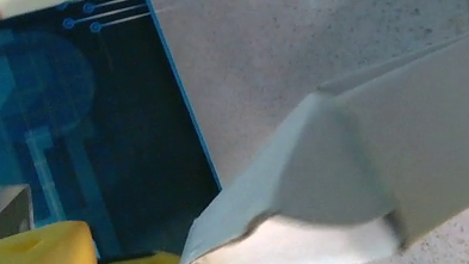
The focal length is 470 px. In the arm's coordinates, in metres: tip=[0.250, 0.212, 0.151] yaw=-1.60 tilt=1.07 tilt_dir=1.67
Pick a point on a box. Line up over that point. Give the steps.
Box: at (456, 127)
Where the gripper would land: (321, 228)
Error right in the image ≈ 0.009 m
Error up in the image ≈ 0.023 m
Image right, in the arm's axes = (cos(yaw), sin(yaw)) = (cos(-1.60), sin(-1.60)) = (-0.029, -1.000)
Image up, in the arm's axes = (-sin(yaw), cos(yaw)) = (1.000, -0.029)
Move = error right · image right + error up · image up = 0.009 · (-0.029, -1.000) + 0.023 · (1.000, -0.029) = (0.023, -0.010) m
New position = tip + move = (0.250, 0.212) + (0.023, -0.010) = (0.273, 0.202) m
Length of the move = √(0.023² + (-0.010)²) = 0.025 m
Lined up before the move (within 0.02 m)? 0.025 ≥ 0.02, so no
